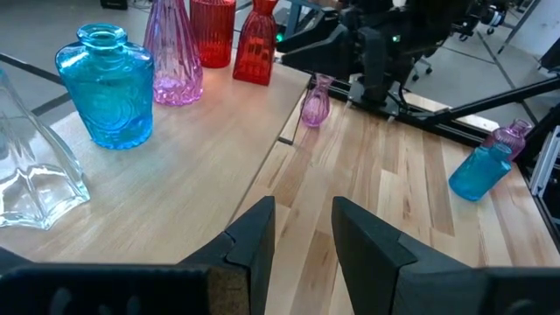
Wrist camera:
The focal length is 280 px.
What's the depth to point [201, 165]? 10.5 inches
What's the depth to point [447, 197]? 20.8 inches
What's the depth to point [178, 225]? 8.6 inches
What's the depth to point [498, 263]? 17.2 inches
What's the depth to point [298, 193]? 18.2 inches
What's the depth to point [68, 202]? 8.1 inches
